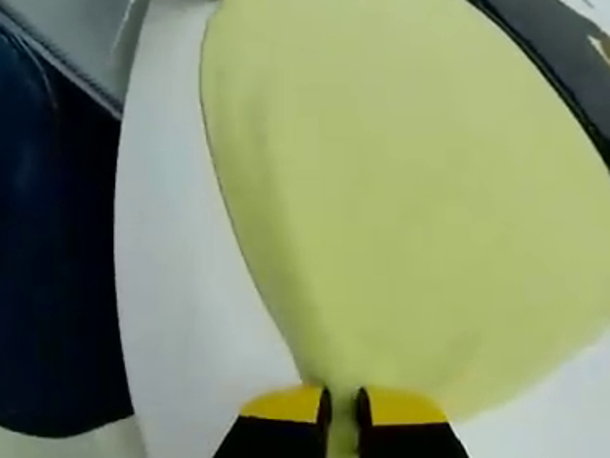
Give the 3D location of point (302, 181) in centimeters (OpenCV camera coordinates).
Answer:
(-0.1, -2.1, 15.4)

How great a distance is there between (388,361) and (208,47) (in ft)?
0.705

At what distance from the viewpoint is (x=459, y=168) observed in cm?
15.5

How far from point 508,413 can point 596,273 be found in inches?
3.44

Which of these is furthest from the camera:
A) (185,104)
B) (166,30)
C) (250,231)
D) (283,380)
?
(166,30)

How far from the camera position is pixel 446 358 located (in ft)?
0.387

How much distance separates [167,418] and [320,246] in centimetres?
9.4

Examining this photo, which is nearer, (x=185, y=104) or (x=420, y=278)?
(x=420, y=278)

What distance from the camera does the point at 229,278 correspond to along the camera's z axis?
135mm

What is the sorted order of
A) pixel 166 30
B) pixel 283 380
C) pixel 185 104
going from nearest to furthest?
1. pixel 283 380
2. pixel 185 104
3. pixel 166 30

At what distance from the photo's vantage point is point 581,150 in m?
0.161

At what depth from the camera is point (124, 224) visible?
14.8 centimetres

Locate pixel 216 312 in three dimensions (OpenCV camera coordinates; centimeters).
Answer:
(-3.5, 3.3, 13.0)

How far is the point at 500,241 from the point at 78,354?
0.261m

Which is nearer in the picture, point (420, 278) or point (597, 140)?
point (420, 278)

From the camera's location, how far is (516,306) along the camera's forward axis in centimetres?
12.5

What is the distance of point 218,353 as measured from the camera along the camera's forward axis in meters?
0.123

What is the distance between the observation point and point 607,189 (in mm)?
149

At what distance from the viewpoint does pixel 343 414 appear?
0.109 metres

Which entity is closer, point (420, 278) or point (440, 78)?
point (420, 278)

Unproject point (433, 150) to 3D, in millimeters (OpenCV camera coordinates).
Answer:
(64, -39, 160)

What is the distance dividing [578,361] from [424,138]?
0.441ft

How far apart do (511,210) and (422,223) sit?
0.160 ft
